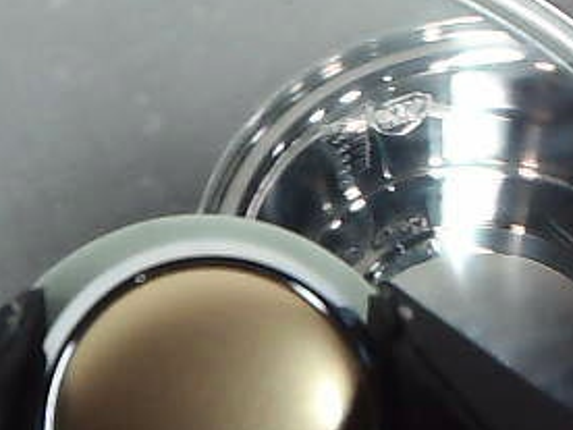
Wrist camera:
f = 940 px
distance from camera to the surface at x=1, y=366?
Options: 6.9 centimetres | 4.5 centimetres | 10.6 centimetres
10.6 centimetres
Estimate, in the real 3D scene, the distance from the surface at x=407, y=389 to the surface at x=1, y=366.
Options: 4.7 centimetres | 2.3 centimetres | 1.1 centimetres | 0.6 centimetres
4.7 centimetres
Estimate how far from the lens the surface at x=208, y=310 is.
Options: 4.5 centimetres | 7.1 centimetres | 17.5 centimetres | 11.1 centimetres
11.1 centimetres
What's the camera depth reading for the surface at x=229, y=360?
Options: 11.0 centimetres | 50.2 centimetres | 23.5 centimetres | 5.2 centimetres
11.0 centimetres
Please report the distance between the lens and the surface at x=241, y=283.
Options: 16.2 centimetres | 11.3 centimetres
11.3 centimetres
